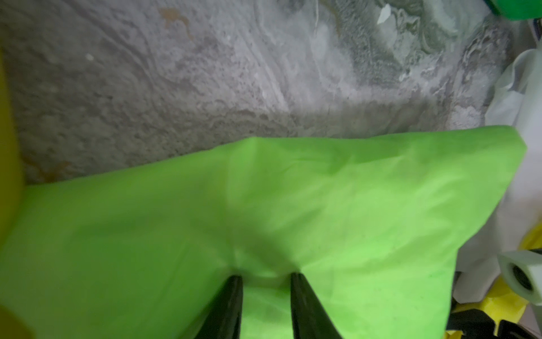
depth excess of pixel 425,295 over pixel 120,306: 5.7 centimeters
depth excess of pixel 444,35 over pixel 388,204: 2.9 centimeters
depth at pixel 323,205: 9.4 centimeters
